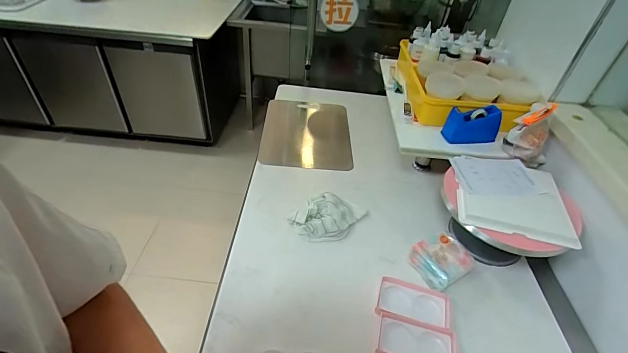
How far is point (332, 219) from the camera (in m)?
0.852
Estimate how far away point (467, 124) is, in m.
0.895
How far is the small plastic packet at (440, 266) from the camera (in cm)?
77.5
